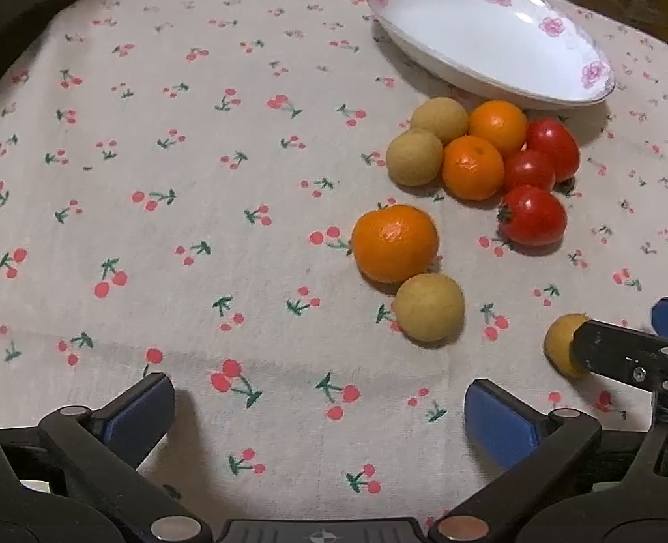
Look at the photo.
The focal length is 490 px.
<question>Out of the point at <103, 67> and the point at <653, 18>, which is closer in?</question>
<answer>the point at <103, 67></answer>
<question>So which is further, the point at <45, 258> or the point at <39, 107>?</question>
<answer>the point at <39, 107></answer>
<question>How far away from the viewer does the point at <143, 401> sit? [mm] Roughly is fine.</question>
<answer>123 millimetres</answer>
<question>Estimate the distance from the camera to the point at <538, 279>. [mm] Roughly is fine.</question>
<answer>224 millimetres</answer>
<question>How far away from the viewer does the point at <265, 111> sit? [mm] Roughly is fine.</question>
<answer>252 millimetres</answer>
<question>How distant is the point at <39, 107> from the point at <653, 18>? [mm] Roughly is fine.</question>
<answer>1515 millimetres</answer>
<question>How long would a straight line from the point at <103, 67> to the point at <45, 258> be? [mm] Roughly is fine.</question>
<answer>137 millimetres</answer>
